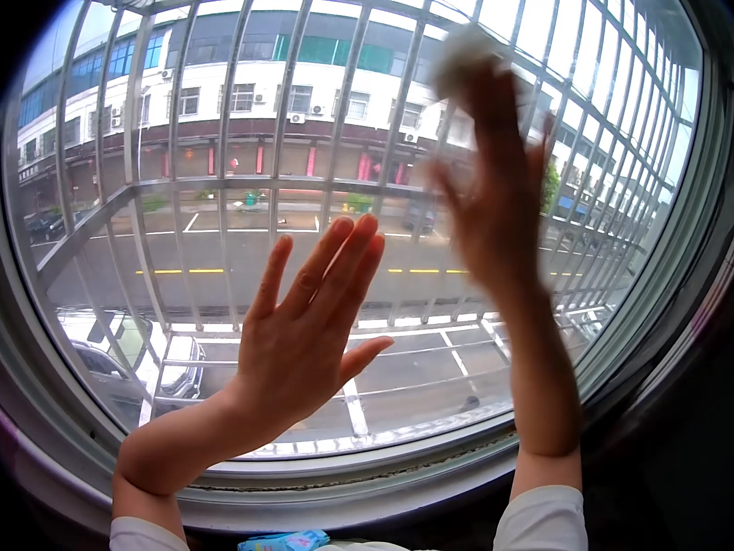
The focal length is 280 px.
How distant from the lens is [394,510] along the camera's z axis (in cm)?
40.6

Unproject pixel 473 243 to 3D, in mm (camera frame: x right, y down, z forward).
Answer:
(65, -20, 164)

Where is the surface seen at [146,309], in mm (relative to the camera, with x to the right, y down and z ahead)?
(-621, 86, 605)

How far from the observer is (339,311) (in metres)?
0.189

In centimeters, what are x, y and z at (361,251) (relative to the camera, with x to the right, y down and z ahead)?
(-0.4, -1.6, 18.6)

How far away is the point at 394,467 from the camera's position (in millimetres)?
455

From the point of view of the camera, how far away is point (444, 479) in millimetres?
459

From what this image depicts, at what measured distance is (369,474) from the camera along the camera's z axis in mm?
436

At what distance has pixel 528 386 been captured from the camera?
0.696 feet

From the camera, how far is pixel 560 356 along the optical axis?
0.189 m

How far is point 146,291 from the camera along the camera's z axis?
0.613 m

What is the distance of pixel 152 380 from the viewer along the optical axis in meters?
0.542
